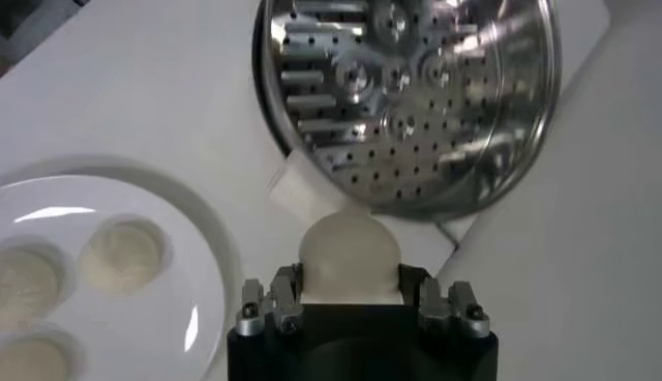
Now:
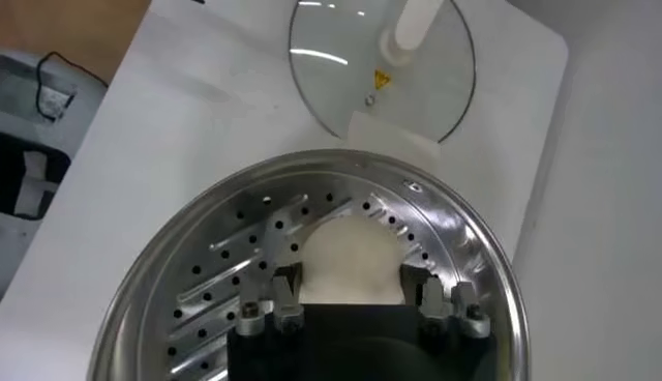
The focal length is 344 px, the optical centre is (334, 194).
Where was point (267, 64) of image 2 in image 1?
out of view
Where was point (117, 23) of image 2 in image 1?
out of view
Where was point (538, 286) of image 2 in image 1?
[528, 186]
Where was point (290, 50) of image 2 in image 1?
out of view
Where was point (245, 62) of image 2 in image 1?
out of view
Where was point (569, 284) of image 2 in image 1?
[556, 181]
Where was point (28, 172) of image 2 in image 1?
out of view
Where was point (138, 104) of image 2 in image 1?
out of view
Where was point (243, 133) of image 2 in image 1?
out of view
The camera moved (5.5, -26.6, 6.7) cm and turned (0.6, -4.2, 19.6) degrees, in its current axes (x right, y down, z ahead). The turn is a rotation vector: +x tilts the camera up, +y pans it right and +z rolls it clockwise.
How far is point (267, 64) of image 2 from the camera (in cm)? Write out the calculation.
Same point in image 1: out of view, so can't triangulate
Depth ≈ 45.2 cm
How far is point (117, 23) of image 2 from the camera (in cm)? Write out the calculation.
Same point in image 1: out of view, so can't triangulate
Depth ≈ 102.1 cm
